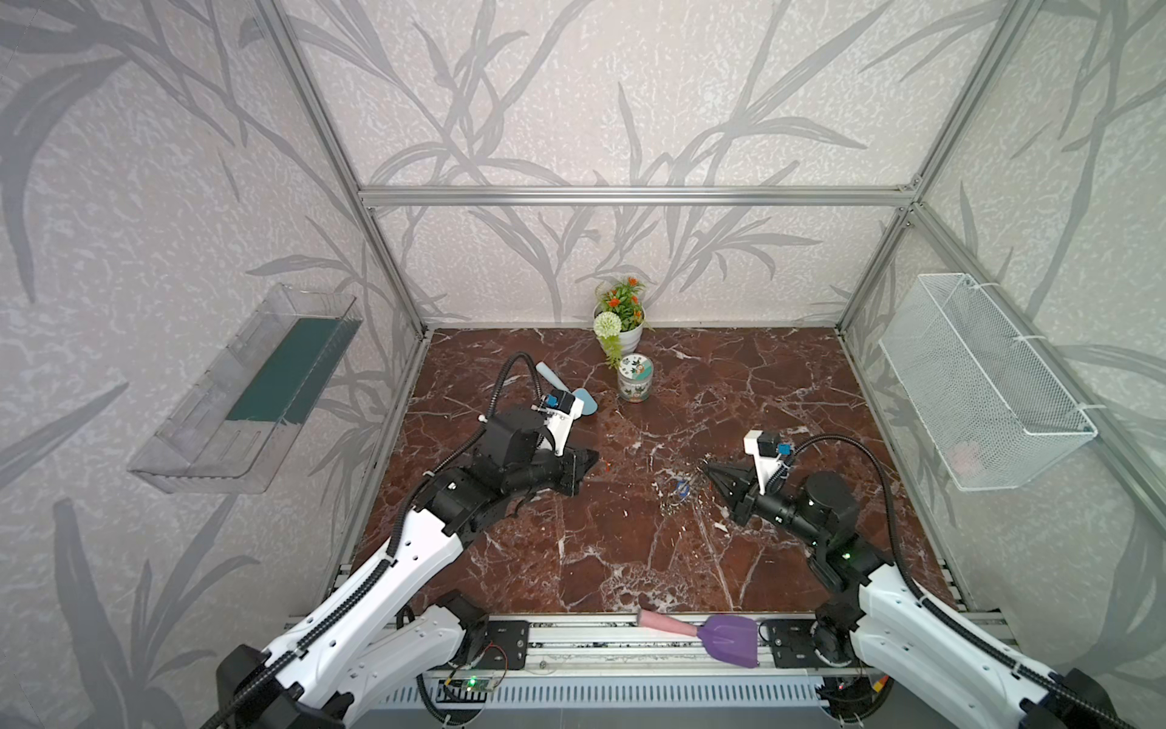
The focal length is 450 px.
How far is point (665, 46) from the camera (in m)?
0.784
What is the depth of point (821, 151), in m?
0.929
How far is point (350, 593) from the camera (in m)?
0.432
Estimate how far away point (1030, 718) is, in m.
0.413
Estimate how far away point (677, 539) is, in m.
0.868
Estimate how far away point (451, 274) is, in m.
1.155
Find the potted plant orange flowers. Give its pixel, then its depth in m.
(619, 315), 1.065 m
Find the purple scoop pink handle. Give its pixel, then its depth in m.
(733, 639), 0.753 m
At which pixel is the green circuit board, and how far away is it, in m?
(472, 689), 0.716 m
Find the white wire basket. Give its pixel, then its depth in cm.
(992, 423), 78.3 cm
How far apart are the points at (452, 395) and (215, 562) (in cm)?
53.0
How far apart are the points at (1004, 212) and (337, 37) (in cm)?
119.3
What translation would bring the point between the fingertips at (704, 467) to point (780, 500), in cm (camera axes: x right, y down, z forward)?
9.9, 3.2, -8.1
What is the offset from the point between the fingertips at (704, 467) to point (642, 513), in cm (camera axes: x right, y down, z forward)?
-9.5, 12.6, 14.3
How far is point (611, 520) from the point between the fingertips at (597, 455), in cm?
23.2
